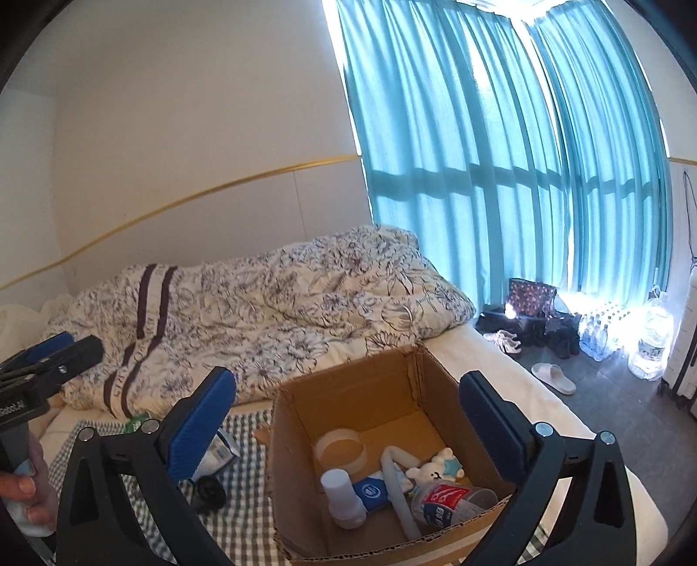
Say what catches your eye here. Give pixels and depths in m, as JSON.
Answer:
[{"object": "patterned bag", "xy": [532, 298], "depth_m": 1.531}, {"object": "brown cardboard box", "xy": [375, 392], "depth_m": 0.396}, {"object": "tape roll", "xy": [342, 449], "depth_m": 0.387}, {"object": "plush toy", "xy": [436, 470], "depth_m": 0.276}, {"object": "slipper", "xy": [553, 377], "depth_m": 1.021}, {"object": "white bottle", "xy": [342, 492], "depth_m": 0.238}]

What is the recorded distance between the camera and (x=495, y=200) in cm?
139.7

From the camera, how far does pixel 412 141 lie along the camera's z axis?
4.093ft

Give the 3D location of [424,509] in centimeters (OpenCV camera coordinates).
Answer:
(8.5, 24.3, 22.0)

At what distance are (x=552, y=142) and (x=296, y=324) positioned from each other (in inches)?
81.70

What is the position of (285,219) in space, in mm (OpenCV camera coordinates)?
(-292, -346, 1214)

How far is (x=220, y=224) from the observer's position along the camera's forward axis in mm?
1165

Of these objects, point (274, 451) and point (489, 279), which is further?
point (489, 279)

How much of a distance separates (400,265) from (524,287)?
1.362 meters

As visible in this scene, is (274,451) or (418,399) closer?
(274,451)

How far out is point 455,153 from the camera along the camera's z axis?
4.184 ft

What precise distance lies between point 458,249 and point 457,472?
4.506ft

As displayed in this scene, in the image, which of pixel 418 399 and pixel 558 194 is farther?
pixel 558 194

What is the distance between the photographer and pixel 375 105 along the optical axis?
1149 millimetres

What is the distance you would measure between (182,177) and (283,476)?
1.369m

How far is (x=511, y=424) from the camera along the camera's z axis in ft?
0.216

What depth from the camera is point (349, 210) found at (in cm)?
125.0

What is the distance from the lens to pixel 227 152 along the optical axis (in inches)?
42.51
